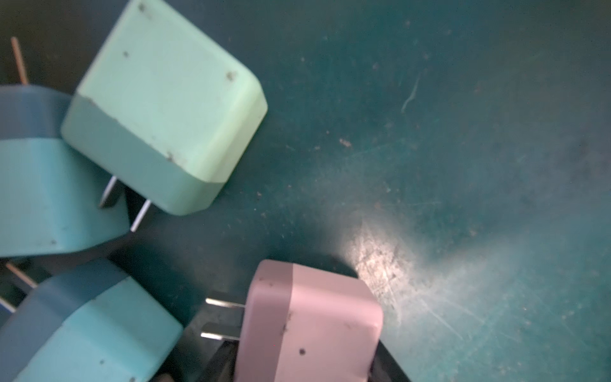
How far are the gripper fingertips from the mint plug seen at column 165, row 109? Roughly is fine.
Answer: about 9 centimetres
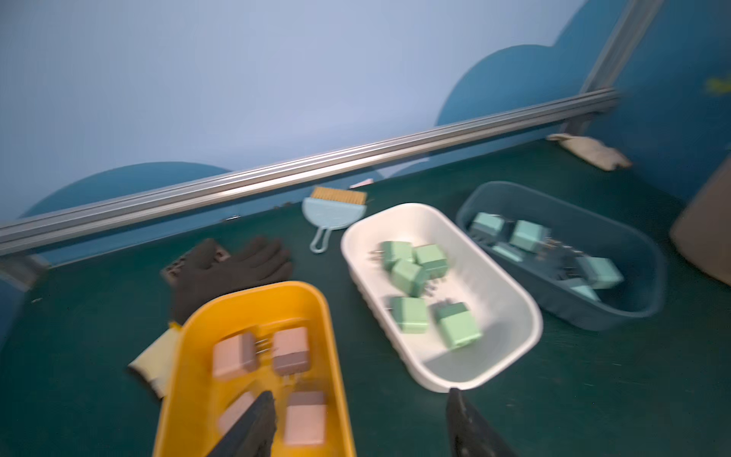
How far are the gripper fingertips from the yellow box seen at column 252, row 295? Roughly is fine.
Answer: about 25 centimetres
